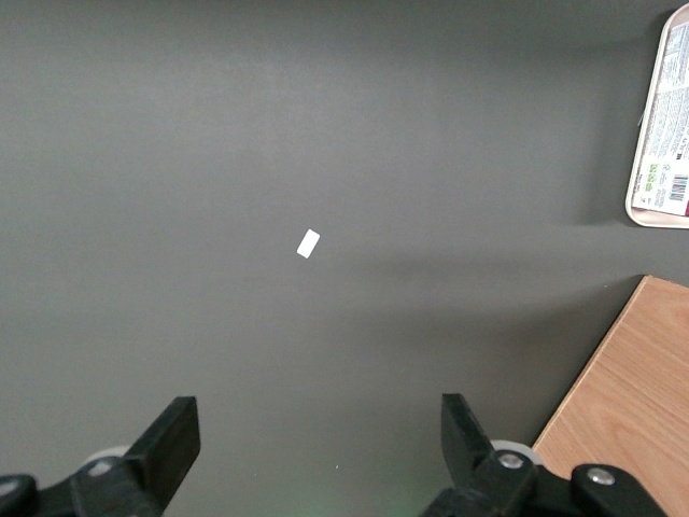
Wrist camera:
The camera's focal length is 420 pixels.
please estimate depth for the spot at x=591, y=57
498 mm.
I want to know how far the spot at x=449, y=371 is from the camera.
618 mm.
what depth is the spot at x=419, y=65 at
504 mm.
